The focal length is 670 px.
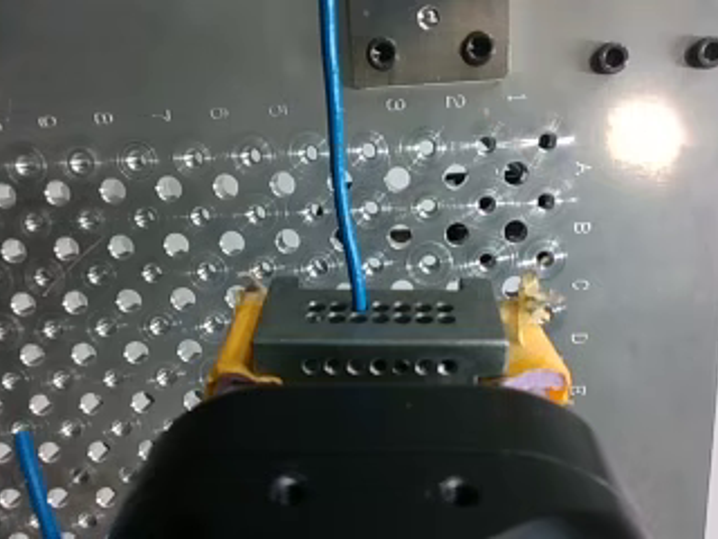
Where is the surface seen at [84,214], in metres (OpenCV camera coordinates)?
(-0.098, -0.020, 0.243)

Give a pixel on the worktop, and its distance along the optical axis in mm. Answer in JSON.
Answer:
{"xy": [72, 279], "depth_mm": 249}

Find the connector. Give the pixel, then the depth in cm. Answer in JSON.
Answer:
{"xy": [375, 322], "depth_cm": 12.3}

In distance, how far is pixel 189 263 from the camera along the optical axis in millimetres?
244

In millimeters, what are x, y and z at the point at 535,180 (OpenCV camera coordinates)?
(60, -30, 228)

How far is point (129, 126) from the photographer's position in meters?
0.235

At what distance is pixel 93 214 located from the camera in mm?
243

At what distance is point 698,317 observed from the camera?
0.234 metres

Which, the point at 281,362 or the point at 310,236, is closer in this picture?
the point at 281,362

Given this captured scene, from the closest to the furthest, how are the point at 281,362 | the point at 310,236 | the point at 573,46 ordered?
the point at 281,362, the point at 573,46, the point at 310,236

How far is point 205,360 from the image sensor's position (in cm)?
25.2

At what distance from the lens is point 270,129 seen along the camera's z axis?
0.758ft

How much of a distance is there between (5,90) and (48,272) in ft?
0.211

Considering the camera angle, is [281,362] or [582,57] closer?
[281,362]

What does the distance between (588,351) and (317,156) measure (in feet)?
0.391

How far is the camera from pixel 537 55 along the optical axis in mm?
219

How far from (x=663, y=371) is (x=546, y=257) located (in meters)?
0.060

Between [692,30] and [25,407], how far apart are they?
0.893ft

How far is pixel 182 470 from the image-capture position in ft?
0.254
